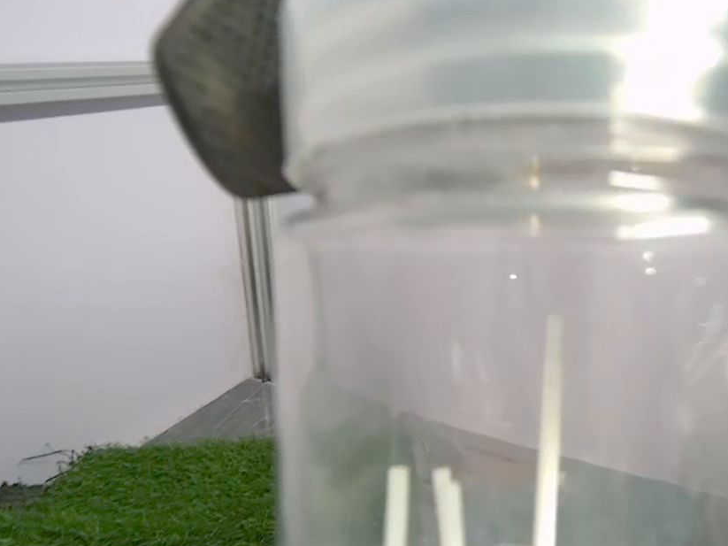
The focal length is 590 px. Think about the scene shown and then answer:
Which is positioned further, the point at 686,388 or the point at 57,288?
the point at 57,288

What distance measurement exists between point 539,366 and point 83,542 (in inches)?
24.72

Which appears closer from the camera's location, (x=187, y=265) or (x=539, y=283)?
(x=539, y=283)

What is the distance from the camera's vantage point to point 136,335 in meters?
0.817

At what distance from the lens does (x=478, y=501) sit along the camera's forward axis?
0.060 m

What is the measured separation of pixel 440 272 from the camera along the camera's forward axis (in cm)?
6.3

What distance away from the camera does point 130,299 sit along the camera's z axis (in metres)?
0.802

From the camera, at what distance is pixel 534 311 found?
0.190 ft

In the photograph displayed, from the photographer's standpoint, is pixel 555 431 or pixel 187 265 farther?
pixel 187 265

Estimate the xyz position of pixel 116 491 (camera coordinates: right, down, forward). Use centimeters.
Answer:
(-21.9, 19.4, 65.7)

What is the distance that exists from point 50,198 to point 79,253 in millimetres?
61

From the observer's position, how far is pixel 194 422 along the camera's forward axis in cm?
85.2

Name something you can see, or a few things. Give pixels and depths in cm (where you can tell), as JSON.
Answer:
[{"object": "lid", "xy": [560, 32]}, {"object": "jar", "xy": [560, 399], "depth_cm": 5.6}]

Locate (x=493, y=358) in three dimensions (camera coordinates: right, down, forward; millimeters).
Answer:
(13, 8, 60)

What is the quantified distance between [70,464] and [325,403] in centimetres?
74.2

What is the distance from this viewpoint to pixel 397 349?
0.217ft

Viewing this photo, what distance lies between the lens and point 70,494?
675 mm

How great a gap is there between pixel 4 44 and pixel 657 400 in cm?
71.6
